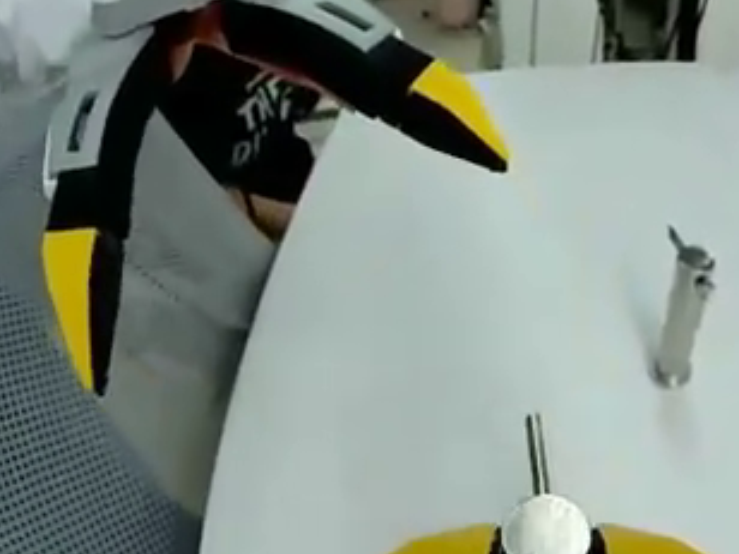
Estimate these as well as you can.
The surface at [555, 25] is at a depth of 1.76 m.
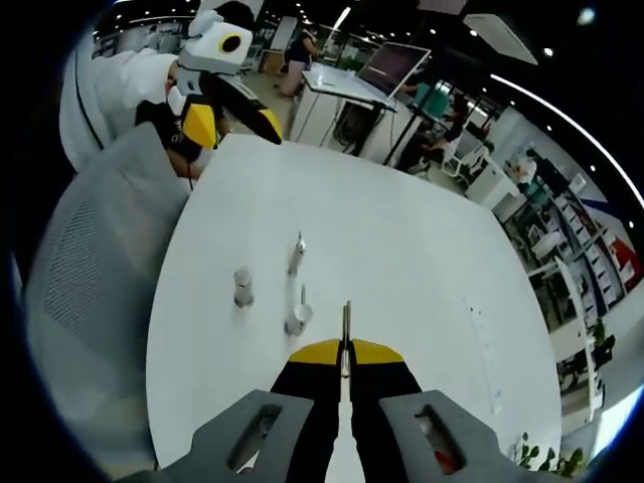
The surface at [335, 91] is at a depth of 0.49 m.
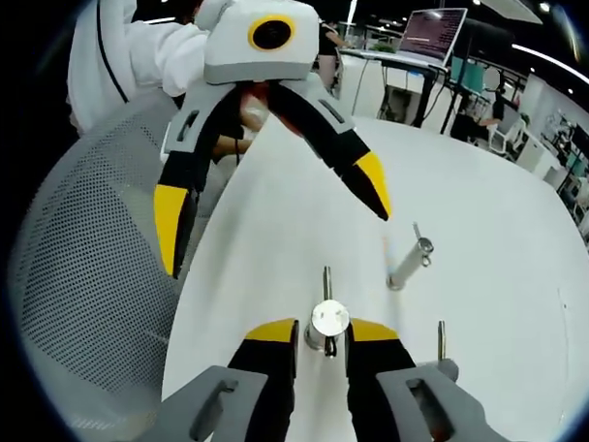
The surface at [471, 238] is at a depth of 0.19 m.
